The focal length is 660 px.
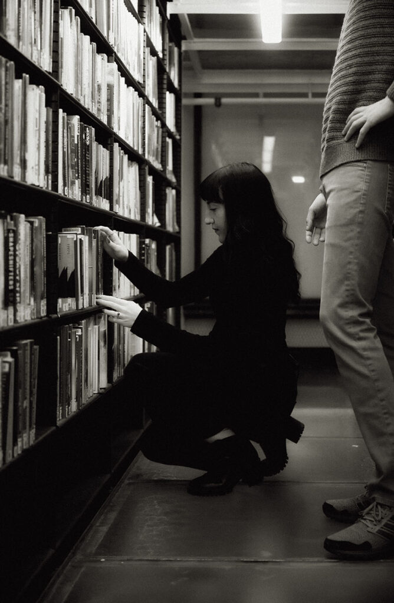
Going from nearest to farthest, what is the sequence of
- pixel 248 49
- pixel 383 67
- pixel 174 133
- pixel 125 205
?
pixel 383 67 → pixel 125 205 → pixel 174 133 → pixel 248 49

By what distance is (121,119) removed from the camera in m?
2.41

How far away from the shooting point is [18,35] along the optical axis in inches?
53.2

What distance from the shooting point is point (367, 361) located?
1.62 metres

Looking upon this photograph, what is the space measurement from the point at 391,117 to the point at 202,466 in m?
1.20

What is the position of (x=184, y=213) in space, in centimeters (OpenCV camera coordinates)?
(-12, -82, 614)

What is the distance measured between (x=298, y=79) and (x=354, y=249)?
175 inches

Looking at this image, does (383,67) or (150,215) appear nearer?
(383,67)

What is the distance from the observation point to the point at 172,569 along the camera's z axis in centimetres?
154

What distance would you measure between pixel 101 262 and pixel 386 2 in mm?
1088

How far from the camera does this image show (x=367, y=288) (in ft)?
5.43

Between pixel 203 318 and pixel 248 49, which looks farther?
pixel 203 318

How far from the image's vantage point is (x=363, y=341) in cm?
163

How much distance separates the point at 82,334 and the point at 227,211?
0.60 m

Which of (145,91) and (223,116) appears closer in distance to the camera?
(145,91)

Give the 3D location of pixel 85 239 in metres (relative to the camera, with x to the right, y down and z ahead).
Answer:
(-0.32, -0.18, 1.92)

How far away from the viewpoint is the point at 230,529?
1794 mm

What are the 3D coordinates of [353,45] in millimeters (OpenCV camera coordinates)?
(396, -648, 1676)

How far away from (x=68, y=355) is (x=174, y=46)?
9.01 feet

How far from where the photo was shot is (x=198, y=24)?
5.14 metres

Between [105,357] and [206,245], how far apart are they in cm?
405

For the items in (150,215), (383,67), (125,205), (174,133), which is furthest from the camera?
(174,133)

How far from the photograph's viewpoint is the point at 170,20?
3928 millimetres
